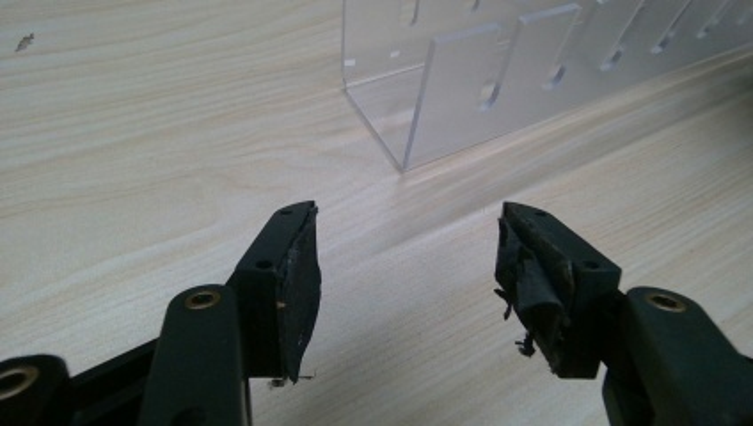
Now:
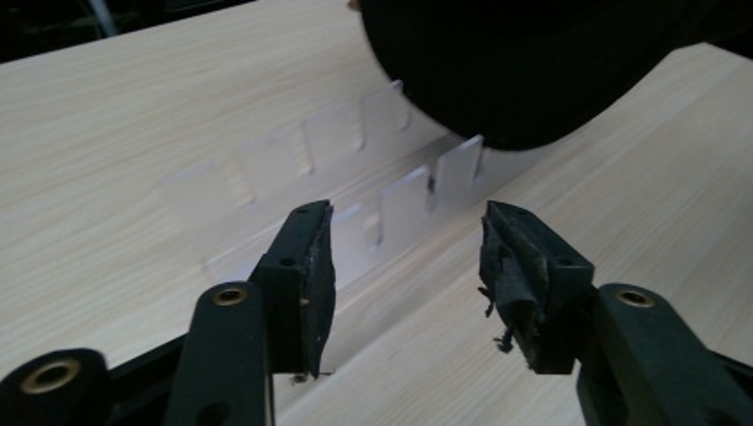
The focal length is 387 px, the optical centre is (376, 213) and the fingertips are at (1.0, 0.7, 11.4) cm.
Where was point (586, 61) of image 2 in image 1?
out of view
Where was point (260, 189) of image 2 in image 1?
[424, 7]
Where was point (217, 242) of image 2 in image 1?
[364, 61]
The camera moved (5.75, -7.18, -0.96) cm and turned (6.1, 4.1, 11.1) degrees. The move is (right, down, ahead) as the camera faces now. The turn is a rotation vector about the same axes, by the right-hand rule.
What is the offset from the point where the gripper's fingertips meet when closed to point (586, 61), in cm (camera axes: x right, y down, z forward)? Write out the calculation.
In image 1: out of view, so can't triangulate
Estimated depth ≈ 16.5 cm
Right of the camera ≈ 9.1 cm
Down from the camera ≈ -6.6 cm
Offset = (right, down, depth) − fingertips = (9.1, -6.6, 16.5) − (1.0, 0.7, 11.4) = (8.1, -7.3, 5.1) cm
Between the fingers? no
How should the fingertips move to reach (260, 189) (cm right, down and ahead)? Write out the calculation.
In image 1: (424, 7)
Lens distortion: small
Without the rotation = (424, 7) rotated by (-6.1, -4.1, -11.1) degrees = (360, 55)
Shift in y = 55 − 189 = -134 px
Pixels from centre = 55 − 213 = -158 px
Depth = (focal length × move down − pixels from centre × move ahead) ÷ shift = (387 × (-7.18) − (-158) × (-0.96)) ÷ (-134) = (-2778.66 − 151.68) ÷ (-134) = -2930.34 ÷ (-134) = 21.9 cm
Right of the camera = (x − centre x) × depth ÷ focal length = (260 − 376) × 21.9 ÷ 387 = -6.6 cm
Down from the camera = (y − centre y) × depth ÷ focal length = (189 − 213) × 21.9 ÷ 387 = -1.4 cm
Offset = (right, down, depth) − fingertips = (-6.6, -1.4, 21.9) − (1.0, 0.7, 11.4) = (-7.6, -2.1, 10.5) cm
Between the fingers? no
